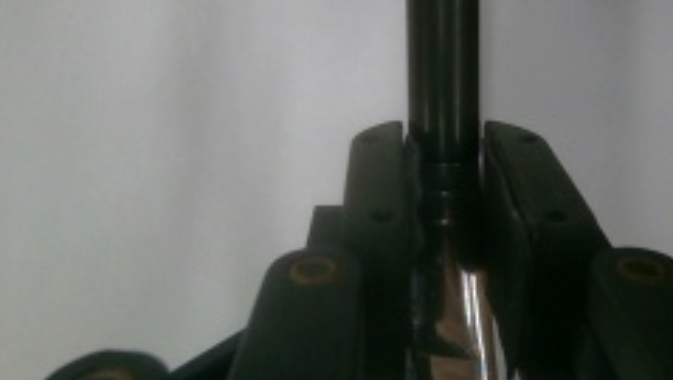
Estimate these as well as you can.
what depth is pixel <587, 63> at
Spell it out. one hundred eighty millimetres
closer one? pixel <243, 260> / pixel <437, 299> pixel <437, 299>
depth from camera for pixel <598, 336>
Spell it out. sixty-seven millimetres
